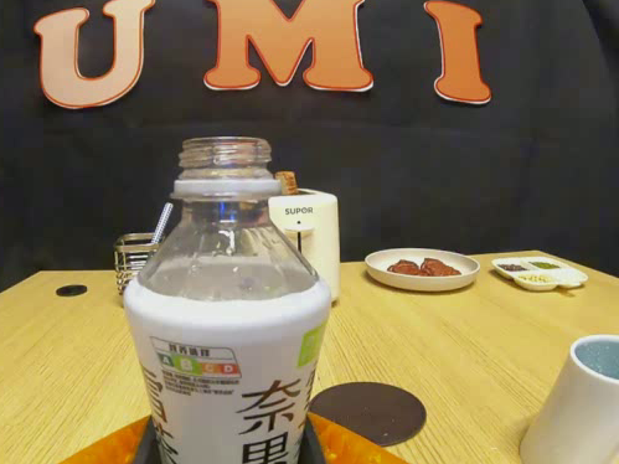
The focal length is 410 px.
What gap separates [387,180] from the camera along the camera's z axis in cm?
84.4

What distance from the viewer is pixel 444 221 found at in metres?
0.883

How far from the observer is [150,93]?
0.734 m

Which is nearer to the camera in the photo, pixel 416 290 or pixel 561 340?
pixel 561 340

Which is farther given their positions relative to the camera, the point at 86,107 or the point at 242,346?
the point at 86,107

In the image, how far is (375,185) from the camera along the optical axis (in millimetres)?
841

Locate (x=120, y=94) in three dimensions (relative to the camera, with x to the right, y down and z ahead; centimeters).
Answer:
(-37.2, -33.1, 72.6)

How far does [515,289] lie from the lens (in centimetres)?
55.0

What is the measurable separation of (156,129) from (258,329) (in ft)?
2.511

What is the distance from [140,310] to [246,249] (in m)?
0.032

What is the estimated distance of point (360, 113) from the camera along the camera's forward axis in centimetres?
81.1

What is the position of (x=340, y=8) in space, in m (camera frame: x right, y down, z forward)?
(0.093, -0.561, 0.767)

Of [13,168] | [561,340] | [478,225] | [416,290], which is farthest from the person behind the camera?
[478,225]

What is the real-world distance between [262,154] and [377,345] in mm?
337

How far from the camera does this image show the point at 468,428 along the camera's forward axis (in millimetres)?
252

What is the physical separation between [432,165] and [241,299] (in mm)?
838

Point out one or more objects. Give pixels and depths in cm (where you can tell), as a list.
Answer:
- dark round coaster (366,411): 27.9 cm
- cream appliance (313,238)
- small sectioned dish (540,273): 60.2 cm
- white cup (594,411)
- uncapped bottle (228,374): 9.1 cm

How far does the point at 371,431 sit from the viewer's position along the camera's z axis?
0.253m
